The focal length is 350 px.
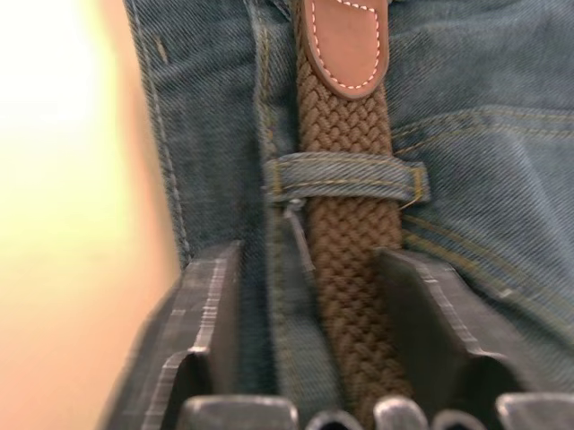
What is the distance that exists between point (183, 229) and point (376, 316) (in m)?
0.06

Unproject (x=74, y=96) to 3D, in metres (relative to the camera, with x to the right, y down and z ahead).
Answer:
(-0.063, -0.035, 0.103)

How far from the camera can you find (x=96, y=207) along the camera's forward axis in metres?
0.10

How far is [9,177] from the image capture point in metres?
0.10

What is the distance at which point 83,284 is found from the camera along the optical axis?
0.09 meters

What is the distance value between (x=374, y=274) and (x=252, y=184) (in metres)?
0.04

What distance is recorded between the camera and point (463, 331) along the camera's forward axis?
0.199 feet

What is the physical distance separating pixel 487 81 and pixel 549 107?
0.03m

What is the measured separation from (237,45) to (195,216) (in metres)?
0.06

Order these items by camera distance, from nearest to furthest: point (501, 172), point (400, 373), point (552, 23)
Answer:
point (400, 373), point (501, 172), point (552, 23)

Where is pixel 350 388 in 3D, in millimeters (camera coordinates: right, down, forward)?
(15, 42, 85)

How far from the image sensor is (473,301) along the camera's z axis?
0.220 feet

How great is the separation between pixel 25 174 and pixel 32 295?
3.4cm

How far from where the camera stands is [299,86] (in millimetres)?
105

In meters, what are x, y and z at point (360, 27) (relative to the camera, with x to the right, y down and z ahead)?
(0.022, -0.056, 0.103)

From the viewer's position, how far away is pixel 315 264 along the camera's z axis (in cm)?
9.3

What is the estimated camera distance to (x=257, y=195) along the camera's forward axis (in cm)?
10.8

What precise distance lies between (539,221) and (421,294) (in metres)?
0.06

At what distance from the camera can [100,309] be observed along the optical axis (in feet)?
0.30

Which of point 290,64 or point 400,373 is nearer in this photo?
point 400,373

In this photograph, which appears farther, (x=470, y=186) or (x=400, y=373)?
(x=470, y=186)

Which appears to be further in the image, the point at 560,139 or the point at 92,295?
the point at 560,139

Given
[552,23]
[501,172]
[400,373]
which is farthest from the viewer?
[552,23]
